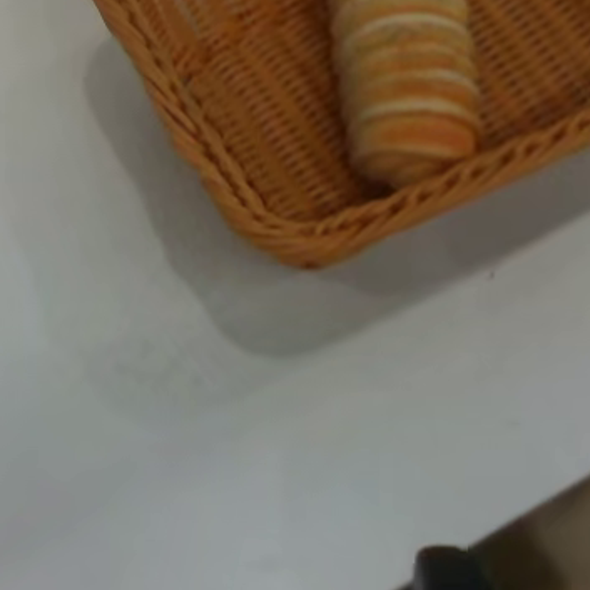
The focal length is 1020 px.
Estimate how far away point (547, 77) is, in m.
0.507
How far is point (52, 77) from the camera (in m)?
0.517
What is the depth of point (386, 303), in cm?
47.5
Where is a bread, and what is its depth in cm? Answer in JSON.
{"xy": [401, 76], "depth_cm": 45.6}
